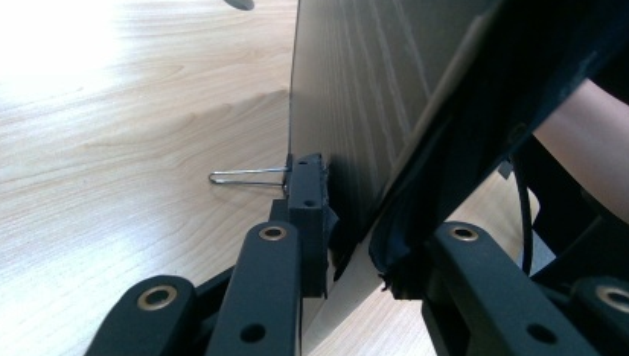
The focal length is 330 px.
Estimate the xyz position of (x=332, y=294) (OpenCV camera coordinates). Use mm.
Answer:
(5, 35, 98)

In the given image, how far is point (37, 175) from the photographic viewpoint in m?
0.23

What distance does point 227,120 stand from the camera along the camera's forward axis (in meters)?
0.34

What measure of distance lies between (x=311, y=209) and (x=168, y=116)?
273mm

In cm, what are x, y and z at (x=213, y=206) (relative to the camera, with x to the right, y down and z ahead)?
(-8.6, 2.4, 28.3)

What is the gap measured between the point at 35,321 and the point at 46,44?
23.9 cm

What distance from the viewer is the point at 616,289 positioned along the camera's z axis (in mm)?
61

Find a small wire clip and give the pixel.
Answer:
[244, 177]

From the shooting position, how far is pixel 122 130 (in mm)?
283

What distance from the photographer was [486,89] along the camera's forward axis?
0.142 ft

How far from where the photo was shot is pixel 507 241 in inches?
17.53

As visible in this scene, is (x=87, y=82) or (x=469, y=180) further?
(x=87, y=82)

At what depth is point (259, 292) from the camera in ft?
0.19

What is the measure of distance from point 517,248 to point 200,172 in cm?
41.8

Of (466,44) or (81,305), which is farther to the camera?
(81,305)

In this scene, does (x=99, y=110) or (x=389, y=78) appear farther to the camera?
(x=99, y=110)

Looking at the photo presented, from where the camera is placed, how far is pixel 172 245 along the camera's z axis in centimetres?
25.1

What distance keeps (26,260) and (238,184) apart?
15.6 cm
